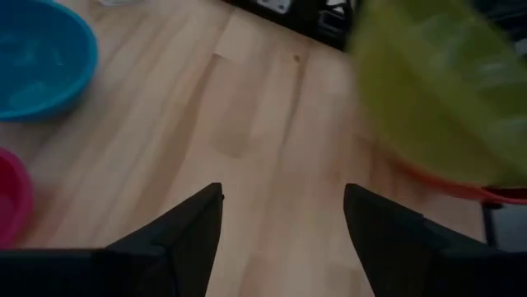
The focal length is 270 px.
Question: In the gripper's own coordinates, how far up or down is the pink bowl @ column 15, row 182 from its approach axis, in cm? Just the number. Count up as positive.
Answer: -5

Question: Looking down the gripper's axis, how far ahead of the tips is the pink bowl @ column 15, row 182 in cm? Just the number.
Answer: 12

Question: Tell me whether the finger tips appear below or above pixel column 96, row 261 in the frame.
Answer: above

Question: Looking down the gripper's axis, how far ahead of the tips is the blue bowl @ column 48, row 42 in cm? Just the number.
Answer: 24

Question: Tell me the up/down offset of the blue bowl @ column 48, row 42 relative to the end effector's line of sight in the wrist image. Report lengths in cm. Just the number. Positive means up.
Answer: +7

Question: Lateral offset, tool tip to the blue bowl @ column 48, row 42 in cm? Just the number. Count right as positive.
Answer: -27

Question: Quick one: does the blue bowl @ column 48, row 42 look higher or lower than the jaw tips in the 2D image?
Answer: higher

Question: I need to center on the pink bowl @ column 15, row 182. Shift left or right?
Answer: left

